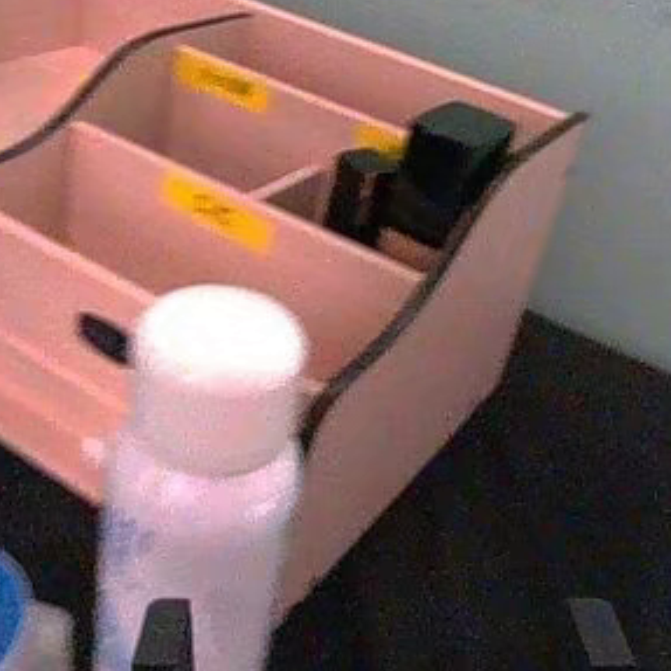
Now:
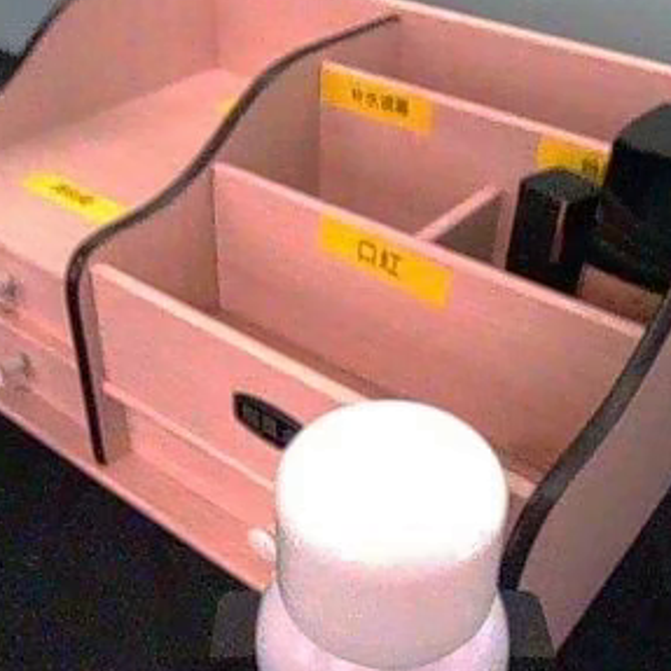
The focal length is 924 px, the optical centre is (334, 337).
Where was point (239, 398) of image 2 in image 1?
[86, 318]
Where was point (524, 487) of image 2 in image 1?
[315, 385]
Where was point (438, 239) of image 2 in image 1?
[265, 198]
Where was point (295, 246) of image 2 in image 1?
[141, 198]
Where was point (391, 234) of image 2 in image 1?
[225, 191]
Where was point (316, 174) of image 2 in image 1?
[164, 140]
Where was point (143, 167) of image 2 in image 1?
[4, 121]
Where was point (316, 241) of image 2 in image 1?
[160, 194]
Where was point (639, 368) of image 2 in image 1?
[416, 304]
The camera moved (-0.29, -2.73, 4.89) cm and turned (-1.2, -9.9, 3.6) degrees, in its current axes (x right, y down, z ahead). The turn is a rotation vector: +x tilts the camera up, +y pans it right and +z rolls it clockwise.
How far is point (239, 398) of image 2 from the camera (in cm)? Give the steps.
Match in image 1: (86, 318)
Lens distortion: small
With the camera's turn undone = (86, 318) rotated by (1.2, 9.9, -3.6) degrees = (250, 310)
Disparity in y = 310 - 398 = -88 px
Pixels from centre = 310 - 337 = -27 px
Depth = (focal length × move down - pixels from centre × move ahead) / disparity = (924 × (-2.73) - (-27) × 4.89) / (-88) = (-2522.52 - (-132.03)) / (-88) = -2390.49 / (-88) = 27.2 cm
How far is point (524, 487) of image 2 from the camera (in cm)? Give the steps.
Match in image 1: (315, 385)
Lens distortion: small
With the camera's turn undone = (315, 385) rotated by (1.2, 9.9, -3.6) degrees = (478, 362)
Disparity in y = 362 - 487 = -125 px
Pixels from centre = 362 - 337 = 25 px
Depth = (focal length × move down - pixels from centre × move ahead) / disparity = (924 × (-2.73) - 25 × 4.89) / (-125) = (-2522.52 - 122.25) / (-125) = -2644.77 / (-125) = 21.2 cm
